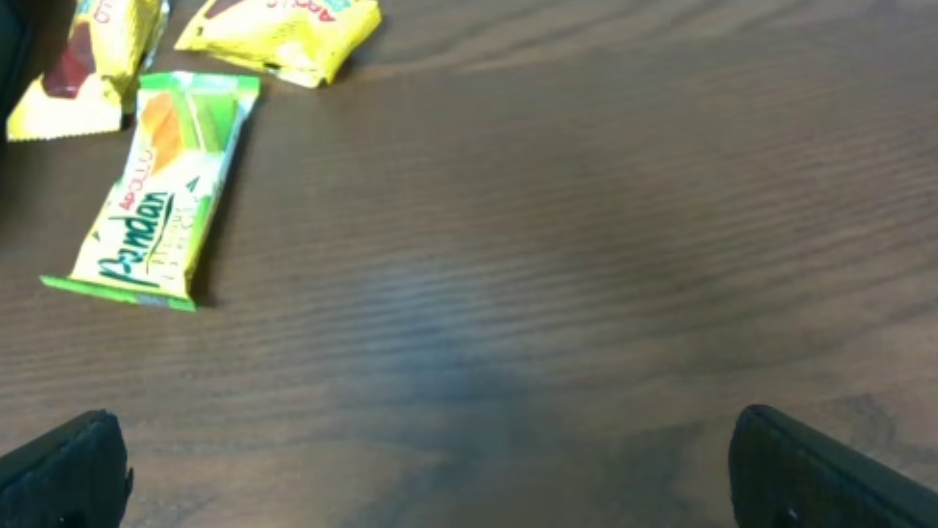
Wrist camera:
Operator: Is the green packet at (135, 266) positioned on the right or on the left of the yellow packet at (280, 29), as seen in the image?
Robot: Left
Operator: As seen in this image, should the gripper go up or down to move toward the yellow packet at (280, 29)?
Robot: Up
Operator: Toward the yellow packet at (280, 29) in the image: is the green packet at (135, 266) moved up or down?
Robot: Up
